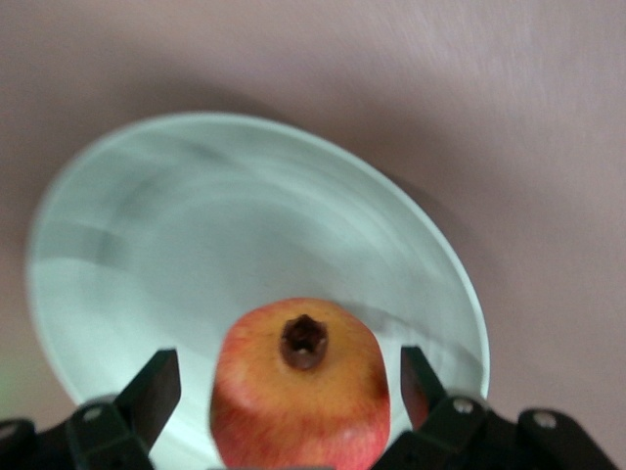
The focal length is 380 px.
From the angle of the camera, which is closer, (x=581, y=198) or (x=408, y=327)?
(x=581, y=198)

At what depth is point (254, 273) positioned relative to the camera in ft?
0.61

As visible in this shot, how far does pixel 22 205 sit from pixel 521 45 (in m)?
0.25

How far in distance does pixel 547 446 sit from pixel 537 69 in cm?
12.2

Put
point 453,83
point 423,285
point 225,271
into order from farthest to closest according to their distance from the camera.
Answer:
point 225,271, point 423,285, point 453,83

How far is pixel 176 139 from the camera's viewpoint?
0.16 m

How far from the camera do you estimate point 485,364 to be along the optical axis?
169 millimetres

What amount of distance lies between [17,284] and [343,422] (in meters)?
0.22

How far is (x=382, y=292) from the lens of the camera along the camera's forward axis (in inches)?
6.90

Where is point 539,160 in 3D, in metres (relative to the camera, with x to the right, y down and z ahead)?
(0.086, -0.030, 0.145)

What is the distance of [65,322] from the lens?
0.21 metres

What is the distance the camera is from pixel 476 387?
0.569ft

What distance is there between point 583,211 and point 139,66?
0.20 m

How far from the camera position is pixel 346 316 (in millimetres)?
163

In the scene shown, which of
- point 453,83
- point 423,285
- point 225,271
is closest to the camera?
point 453,83

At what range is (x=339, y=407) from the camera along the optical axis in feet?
0.43

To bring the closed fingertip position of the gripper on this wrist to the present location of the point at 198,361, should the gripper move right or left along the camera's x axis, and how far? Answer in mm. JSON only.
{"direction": "left", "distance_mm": 55}

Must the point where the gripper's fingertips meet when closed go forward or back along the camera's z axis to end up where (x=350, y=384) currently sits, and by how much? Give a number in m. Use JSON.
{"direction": "back", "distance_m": 0.024}

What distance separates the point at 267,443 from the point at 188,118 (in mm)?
124

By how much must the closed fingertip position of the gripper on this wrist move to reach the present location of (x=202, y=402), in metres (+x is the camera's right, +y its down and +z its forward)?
(-0.056, 0.038, 0.058)

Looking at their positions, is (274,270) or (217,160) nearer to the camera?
(217,160)

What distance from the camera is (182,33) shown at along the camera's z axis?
15.9 centimetres

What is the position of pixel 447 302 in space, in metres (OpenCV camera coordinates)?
(0.057, 0.028, 0.163)

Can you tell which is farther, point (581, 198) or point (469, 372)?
point (469, 372)

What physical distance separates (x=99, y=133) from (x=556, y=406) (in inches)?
10.06

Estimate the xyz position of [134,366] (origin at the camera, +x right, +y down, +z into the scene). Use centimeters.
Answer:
(-10.5, 7.5, 21.7)

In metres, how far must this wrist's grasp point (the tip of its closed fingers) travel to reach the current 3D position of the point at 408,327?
0.06
